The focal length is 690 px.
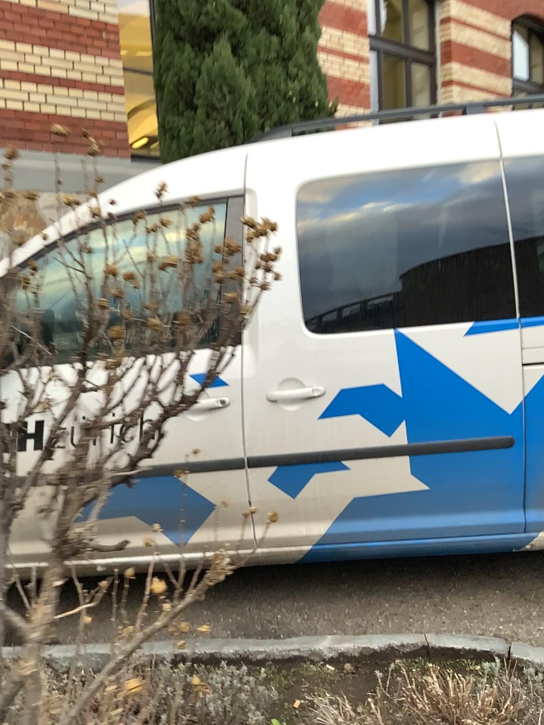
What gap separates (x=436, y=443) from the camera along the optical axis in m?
2.34

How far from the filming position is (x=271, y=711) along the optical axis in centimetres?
180

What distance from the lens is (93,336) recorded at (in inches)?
45.0

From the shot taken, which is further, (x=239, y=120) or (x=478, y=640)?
(x=239, y=120)

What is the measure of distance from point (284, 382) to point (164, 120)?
2942 millimetres

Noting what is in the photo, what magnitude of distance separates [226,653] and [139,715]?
521 millimetres

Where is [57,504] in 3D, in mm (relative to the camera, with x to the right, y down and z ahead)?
(-372, 248, 1192)

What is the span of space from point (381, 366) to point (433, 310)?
252 millimetres

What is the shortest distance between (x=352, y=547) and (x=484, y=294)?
98 cm

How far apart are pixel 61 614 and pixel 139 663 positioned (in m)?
0.89

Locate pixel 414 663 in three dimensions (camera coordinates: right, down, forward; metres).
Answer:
(0.43, 0.92, 2.10)

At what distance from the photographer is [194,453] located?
235cm

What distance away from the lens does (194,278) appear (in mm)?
1141

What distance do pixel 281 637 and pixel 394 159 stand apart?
5.45 ft

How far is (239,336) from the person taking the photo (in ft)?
3.40

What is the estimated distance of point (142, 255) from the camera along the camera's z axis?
1242mm

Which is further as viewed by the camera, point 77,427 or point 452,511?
point 452,511

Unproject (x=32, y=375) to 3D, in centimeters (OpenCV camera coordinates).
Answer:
(-53, 3, 150)

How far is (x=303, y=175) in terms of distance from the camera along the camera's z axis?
2.36m

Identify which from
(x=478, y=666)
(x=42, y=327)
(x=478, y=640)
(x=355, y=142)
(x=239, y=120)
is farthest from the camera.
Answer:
(x=239, y=120)

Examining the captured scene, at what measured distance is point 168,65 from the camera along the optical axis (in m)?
4.49

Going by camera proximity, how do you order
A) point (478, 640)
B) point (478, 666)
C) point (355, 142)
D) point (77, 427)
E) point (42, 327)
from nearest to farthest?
point (42, 327) → point (77, 427) → point (478, 666) → point (478, 640) → point (355, 142)

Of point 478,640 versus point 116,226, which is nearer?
point 116,226
